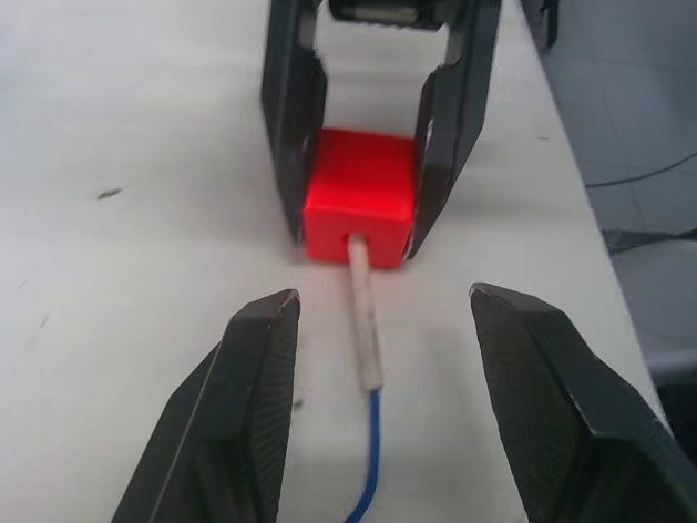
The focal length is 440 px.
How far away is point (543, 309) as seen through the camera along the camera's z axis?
2.98 inches

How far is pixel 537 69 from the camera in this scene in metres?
0.20

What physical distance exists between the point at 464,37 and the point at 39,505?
155 millimetres

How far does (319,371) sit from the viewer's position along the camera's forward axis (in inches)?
4.82

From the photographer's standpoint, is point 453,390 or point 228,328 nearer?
point 228,328

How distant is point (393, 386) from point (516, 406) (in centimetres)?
5.0

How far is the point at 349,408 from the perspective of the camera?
0.12 metres

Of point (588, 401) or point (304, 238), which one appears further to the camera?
point (304, 238)

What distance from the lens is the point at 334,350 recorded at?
12.6cm

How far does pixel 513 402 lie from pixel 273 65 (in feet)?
0.31

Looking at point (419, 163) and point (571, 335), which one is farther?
point (419, 163)

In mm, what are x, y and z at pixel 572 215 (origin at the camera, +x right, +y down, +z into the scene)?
(84, -17, 162)

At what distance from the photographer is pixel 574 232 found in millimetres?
158

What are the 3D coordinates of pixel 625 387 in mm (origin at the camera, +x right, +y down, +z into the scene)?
(39, 18, 61)

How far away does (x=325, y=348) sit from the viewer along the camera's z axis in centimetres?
12.6

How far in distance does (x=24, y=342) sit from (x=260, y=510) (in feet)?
0.34

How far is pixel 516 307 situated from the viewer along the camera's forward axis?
0.255ft

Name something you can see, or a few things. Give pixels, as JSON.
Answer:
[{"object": "dark blue lace", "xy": [369, 478]}]
